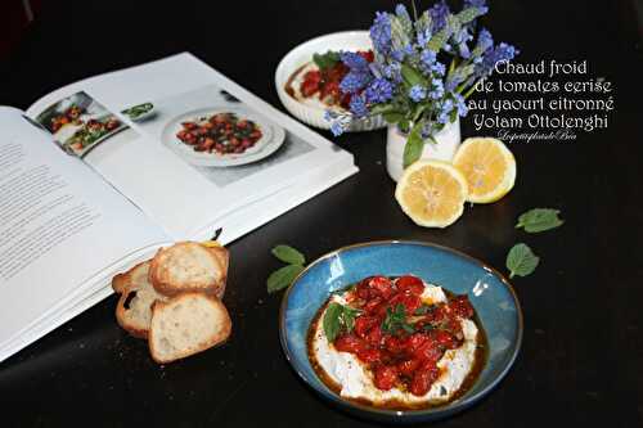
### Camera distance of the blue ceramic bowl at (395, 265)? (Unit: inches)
42

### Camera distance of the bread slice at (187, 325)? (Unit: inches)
41

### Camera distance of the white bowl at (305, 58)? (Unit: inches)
53

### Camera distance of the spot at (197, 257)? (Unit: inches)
42

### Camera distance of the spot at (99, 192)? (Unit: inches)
45

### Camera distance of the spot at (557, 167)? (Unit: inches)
47

